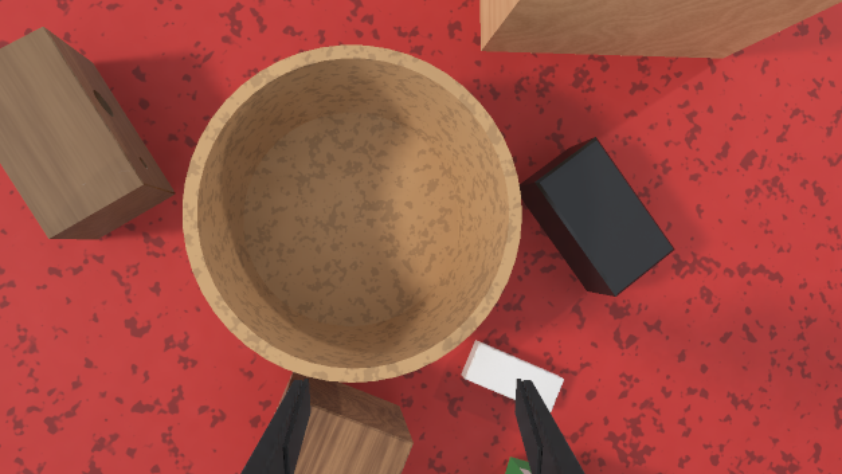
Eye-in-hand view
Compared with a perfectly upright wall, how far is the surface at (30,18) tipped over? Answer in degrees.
around 90°
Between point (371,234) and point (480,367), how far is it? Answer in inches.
around 3.1 inches
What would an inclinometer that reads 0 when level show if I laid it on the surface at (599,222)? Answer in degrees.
around 0°
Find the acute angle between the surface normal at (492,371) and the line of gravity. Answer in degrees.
around 0°
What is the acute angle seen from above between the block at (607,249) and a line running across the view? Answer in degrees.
around 54°
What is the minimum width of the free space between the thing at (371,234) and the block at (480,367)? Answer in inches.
around 1.1 inches
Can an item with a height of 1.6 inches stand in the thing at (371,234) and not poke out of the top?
yes
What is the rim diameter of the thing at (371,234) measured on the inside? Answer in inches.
around 4.2 inches
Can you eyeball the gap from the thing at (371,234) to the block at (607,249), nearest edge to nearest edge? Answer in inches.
around 0.9 inches
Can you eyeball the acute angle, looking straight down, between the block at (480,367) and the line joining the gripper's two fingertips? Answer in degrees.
around 24°
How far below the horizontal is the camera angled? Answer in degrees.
around 82°
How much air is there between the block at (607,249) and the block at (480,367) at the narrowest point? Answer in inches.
around 1.7 inches
